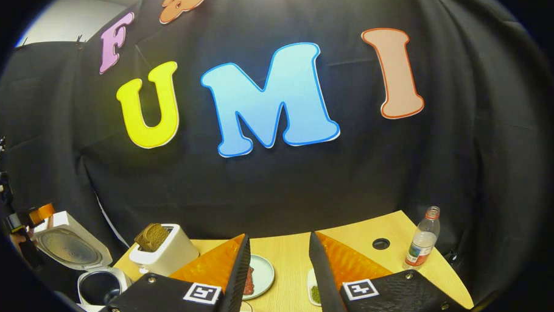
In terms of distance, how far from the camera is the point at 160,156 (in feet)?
1.858

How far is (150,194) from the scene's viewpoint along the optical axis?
612 millimetres

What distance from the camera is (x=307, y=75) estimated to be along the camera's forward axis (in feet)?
1.475

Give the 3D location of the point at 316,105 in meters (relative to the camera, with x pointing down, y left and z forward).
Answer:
(-0.145, -0.100, 0.467)

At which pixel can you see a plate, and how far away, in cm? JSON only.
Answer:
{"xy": [262, 274], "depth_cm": 45.0}

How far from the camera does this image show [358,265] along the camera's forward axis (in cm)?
8.7

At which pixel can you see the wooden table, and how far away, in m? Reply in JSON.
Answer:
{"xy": [360, 235], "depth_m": 0.513}

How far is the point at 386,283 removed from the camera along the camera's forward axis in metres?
0.060

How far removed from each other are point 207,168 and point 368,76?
0.541m

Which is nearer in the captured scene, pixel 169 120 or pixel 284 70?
pixel 284 70

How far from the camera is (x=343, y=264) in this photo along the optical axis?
0.091m

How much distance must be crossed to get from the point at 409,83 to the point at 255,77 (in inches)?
16.71

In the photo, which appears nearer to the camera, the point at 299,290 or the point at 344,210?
the point at 299,290

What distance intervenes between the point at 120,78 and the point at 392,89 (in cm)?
92.9

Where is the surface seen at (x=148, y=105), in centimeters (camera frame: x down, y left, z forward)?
(-18.8, 42.8, 52.9)

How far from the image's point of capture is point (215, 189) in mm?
577

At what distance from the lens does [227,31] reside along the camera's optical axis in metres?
0.442

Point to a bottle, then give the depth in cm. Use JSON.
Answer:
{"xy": [420, 241], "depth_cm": 28.6}

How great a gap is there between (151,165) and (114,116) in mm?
287

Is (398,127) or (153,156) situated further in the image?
(153,156)
